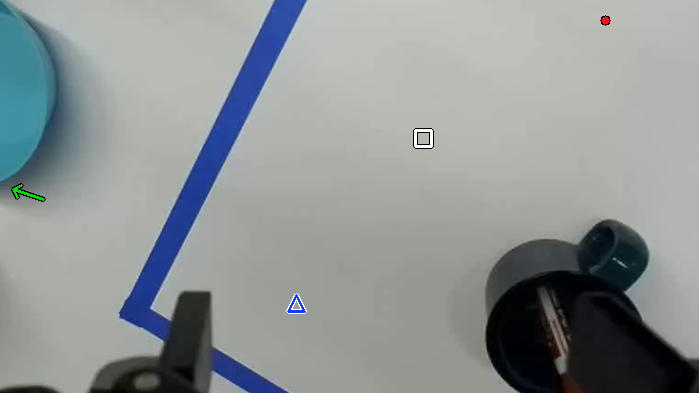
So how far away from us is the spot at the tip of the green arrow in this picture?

62.1 cm

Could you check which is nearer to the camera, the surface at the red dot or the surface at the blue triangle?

the surface at the red dot

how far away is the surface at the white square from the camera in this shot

55.5 cm

